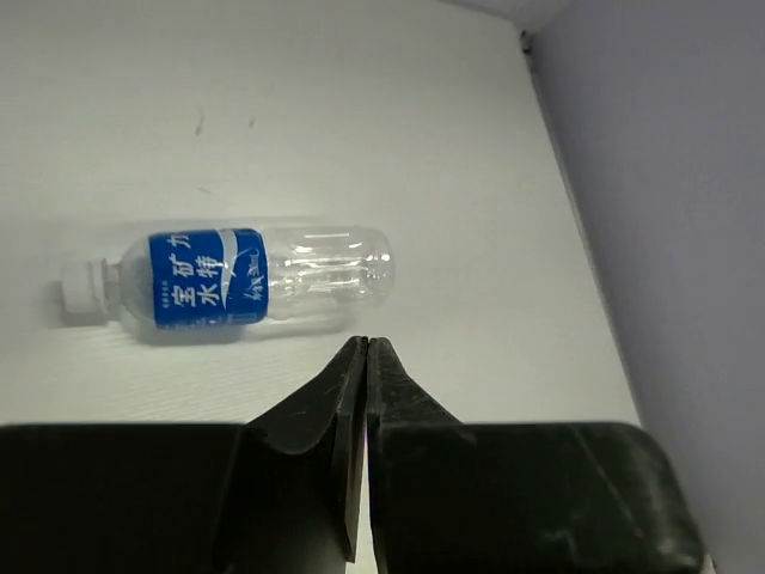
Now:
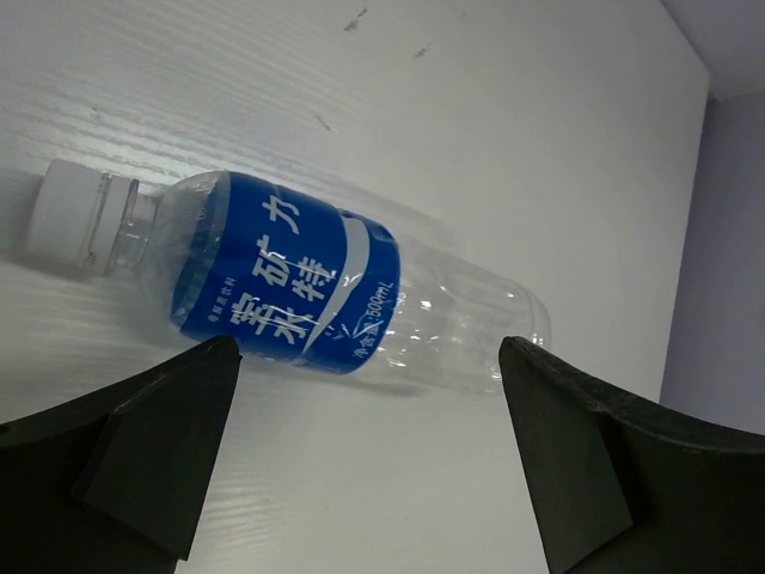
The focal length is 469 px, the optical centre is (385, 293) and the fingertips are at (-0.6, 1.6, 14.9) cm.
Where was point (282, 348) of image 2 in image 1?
[212, 310]
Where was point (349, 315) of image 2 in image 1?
[238, 277]
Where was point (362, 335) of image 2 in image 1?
[252, 286]
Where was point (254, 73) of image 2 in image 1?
[151, 183]
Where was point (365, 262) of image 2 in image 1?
[235, 248]
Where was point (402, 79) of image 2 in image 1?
[245, 144]
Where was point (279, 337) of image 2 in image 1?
[206, 304]
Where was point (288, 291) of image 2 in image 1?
[197, 276]
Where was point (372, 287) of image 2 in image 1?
[247, 259]
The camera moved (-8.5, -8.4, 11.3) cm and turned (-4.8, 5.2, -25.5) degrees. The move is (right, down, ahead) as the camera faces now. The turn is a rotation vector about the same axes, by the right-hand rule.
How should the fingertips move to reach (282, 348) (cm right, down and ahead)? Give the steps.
Same point in image 1: (212, 310)
Lens distortion: small
With the camera's turn undone = (212, 310) rotated by (4.8, -5.2, 25.5) degrees = (181, 183)
Parallax in y = 183 − 348 = -165 px
Pixels from centre = 183 − 293 = -110 px
Depth = (focal length × move down − pixels from centre × move ahead) ÷ parallax = (469 × (-8.4) − (-110) × 11.3) ÷ (-165) = (-3939.6 − (-1243)) ÷ (-165) = -2696.6 ÷ (-165) = 16.3 cm
Right of the camera = (x − centre x) × depth ÷ focal length = (282 − 385) × 16.3 ÷ 469 = -3.6 cm
Down from the camera = (y − centre y) × depth ÷ focal length = (348 − 293) × 16.3 ÷ 469 = 1.9 cm
Offset = (right, down, depth) − fingertips = (-3.6, 1.9, 16.3) − (-0.6, 1.6, 14.9) = (-3.0, 0.3, 1.4) cm
If I closed now, would that point be between the fingertips? maybe
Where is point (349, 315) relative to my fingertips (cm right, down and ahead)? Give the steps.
Same point in image 1: (238, 277)
Lens distortion: small
With the camera's turn undone = (238, 277) rotated by (4.8, -5.2, 25.5) degrees = (220, 163)
Parallax in y = 163 − 315 = -152 px
Pixels from centre = 163 − 293 = -130 px
Depth = (focal length × move down − pixels from centre × move ahead) ÷ parallax = (469 × (-8.4) − (-130) × 11.3) ÷ (-152) = (-3939.6 − (-1469)) ÷ (-152) = -2470.6 ÷ (-152) = 16.3 cm
Right of the camera = (x − centre x) × depth ÷ focal length = (349 − 385) × 16.3 ÷ 469 = -1.3 cm
Down from the camera = (y − centre y) × depth ÷ focal length = (315 − 293) × 16.3 ÷ 469 = 0.8 cm
Offset = (right, down, depth) − fingertips = (-1.3, 0.8, 16.3) − (-0.6, 1.6, 14.9) = (-0.7, -0.8, 1.4) cm
If I closed now, would that point be between the fingertips? maybe
